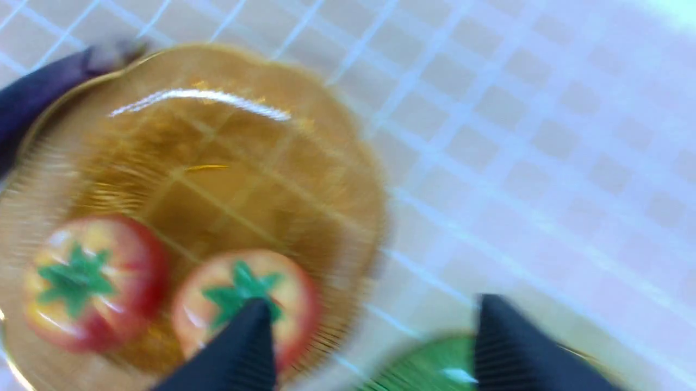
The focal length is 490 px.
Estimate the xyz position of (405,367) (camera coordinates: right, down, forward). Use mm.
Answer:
(31, 107, 324)

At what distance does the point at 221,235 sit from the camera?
1.136 ft

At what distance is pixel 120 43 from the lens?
1.234ft

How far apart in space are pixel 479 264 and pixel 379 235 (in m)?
0.081

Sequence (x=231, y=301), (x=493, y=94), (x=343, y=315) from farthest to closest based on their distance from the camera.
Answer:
1. (x=493, y=94)
2. (x=343, y=315)
3. (x=231, y=301)

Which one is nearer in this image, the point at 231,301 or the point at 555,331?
the point at 231,301

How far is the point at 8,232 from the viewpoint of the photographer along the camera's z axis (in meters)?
0.337

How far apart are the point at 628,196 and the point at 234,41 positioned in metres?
0.321

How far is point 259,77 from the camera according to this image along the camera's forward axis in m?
0.340

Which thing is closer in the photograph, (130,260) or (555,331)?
(130,260)

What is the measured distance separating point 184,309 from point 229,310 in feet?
0.086

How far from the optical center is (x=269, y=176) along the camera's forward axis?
356 millimetres

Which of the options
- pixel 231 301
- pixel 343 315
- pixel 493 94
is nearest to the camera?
pixel 231 301

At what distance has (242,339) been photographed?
0.093 m

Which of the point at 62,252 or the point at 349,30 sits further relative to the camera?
the point at 349,30

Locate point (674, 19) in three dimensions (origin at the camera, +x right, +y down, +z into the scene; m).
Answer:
(0.257, -0.151, 0.401)

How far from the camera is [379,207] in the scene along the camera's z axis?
32.4 cm

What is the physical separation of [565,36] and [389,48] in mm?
141

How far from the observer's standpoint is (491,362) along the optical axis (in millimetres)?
105

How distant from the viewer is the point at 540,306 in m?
0.350

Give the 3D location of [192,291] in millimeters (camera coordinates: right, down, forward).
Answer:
(-92, 49, 275)

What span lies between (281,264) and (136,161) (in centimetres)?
15.1

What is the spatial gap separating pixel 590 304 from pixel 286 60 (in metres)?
0.287
